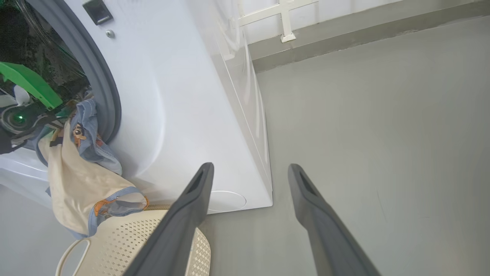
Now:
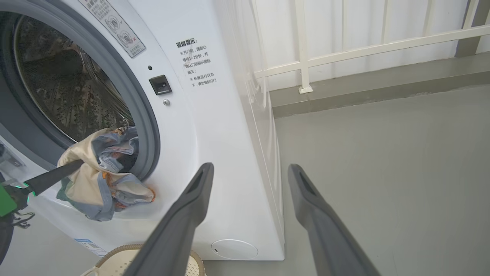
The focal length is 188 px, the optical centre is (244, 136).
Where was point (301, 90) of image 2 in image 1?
[283, 38]
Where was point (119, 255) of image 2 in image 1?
[109, 220]
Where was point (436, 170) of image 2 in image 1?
[422, 106]
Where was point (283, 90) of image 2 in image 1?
[264, 41]
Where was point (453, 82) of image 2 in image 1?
[439, 17]
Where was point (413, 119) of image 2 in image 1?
[399, 59]
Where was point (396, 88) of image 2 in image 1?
[382, 28]
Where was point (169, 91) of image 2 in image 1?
[109, 18]
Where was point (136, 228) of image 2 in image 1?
hidden
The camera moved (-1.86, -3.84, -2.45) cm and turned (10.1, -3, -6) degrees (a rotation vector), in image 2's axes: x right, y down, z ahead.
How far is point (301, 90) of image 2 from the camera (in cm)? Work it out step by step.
Same point in image 1: (283, 38)
Lens distortion: small
Corrected for the turn = (283, 38) rotated by (-10.1, 3, 6) degrees = (298, 81)
Disparity in y = 81 - 90 = -9 px, too small to triangulate
Depth ≈ 93.0 cm
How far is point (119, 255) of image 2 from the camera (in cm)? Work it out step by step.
Same point in image 1: (109, 220)
Lens distortion: too large to triangulate
Depth ≈ 38.6 cm
